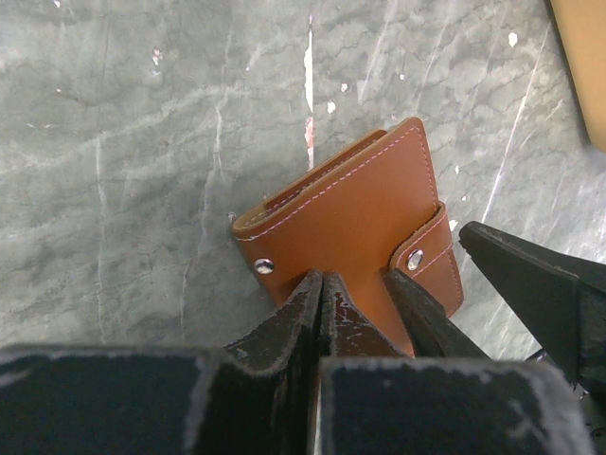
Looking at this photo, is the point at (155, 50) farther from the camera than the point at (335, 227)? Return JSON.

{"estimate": false}

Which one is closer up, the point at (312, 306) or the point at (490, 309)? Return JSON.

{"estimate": "point at (312, 306)"}

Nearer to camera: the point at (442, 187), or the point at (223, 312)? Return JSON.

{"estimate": "point at (223, 312)"}

